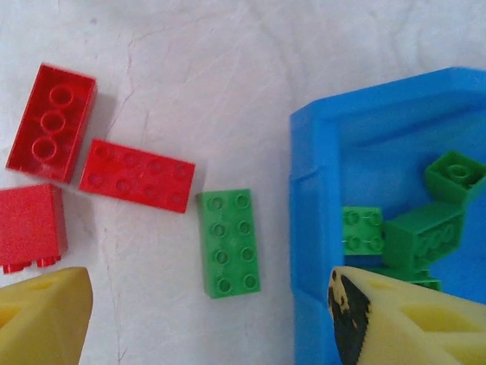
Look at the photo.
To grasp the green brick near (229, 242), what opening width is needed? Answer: 3.5 centimetres
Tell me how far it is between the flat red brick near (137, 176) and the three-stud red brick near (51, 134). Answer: 5.3 centimetres
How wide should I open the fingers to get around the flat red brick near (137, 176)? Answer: 3.1 centimetres
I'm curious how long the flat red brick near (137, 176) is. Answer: 6.2 centimetres
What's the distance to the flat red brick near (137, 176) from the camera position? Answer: 20.0 centimetres
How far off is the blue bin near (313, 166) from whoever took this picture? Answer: 19.4 centimetres
